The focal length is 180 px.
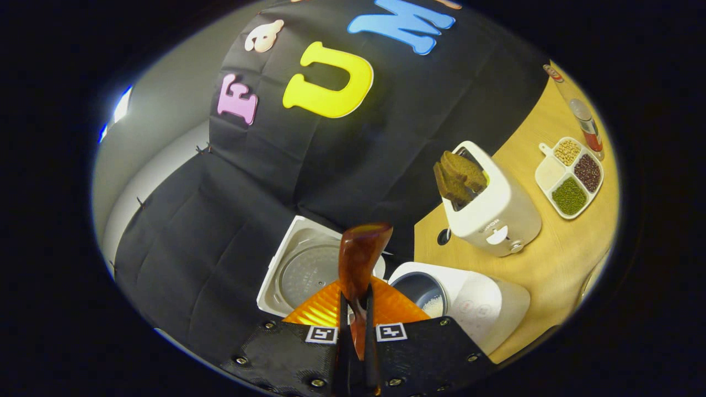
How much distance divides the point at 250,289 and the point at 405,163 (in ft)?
3.21

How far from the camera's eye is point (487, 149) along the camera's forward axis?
0.47 m

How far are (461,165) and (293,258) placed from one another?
1.148 feet

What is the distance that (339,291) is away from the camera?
0.11 metres

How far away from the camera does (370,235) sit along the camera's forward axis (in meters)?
0.09

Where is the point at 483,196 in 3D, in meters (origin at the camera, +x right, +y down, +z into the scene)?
(0.198, -0.007, 0.218)

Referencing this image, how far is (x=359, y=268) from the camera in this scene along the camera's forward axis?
95 mm

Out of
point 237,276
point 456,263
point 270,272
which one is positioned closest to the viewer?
point 270,272

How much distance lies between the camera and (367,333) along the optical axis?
0.208 ft

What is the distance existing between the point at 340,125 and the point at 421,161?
32.2cm

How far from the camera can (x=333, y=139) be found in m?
0.61

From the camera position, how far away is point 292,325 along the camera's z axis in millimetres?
62

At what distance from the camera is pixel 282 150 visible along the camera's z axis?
2.274 feet

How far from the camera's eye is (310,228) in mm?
308

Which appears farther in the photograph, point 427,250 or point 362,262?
point 427,250

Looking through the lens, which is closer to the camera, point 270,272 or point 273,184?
point 270,272

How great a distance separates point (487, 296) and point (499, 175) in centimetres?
20.3

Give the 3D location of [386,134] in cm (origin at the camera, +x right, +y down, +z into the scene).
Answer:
(10.9, -25.8, 55.8)

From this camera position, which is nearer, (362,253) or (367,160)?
(362,253)

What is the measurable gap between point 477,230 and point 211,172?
1.35 meters

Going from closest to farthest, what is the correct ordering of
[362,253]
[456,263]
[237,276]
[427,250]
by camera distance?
[362,253], [456,263], [427,250], [237,276]

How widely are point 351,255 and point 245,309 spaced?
92.0cm

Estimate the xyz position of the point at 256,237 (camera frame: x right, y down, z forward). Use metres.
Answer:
(-0.576, 0.243, 0.905)
